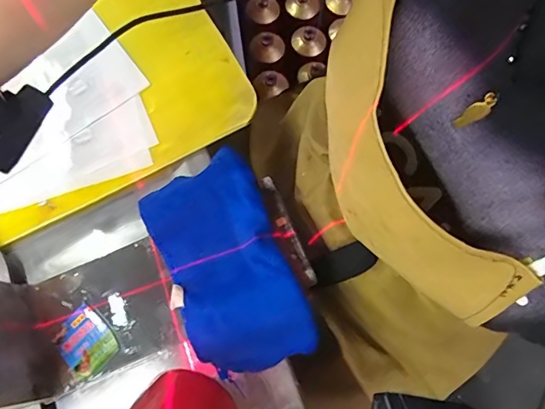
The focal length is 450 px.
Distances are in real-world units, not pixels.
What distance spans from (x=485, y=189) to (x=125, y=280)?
310 mm

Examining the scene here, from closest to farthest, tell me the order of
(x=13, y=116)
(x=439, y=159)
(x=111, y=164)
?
1. (x=439, y=159)
2. (x=13, y=116)
3. (x=111, y=164)

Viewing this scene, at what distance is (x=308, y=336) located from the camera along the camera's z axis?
366 millimetres

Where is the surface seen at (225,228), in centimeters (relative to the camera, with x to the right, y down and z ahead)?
(-3.9, 2.0, 37.5)

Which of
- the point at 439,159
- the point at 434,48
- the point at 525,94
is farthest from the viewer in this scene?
the point at 439,159

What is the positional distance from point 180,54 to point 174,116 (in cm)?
7.2

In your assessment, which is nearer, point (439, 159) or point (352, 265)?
point (439, 159)

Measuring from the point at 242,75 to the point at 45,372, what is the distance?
0.334m

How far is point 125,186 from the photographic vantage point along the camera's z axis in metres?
0.441

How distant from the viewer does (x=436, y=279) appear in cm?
25.2

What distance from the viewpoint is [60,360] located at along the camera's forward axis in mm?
384

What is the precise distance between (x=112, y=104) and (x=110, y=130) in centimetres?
3.0

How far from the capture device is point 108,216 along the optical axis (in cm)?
43.9

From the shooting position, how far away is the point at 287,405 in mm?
374

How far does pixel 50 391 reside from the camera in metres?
0.364

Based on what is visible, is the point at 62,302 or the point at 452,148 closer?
the point at 452,148

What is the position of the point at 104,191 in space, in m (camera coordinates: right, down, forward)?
(-0.165, -0.013, 0.440)

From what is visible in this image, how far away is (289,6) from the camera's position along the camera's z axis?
1048 mm

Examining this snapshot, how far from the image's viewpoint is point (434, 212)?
246mm

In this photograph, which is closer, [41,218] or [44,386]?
[44,386]

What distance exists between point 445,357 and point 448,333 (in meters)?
0.038

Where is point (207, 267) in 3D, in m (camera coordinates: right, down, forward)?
(-0.055, 0.053, 0.375)

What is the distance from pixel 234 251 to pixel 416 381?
272 mm
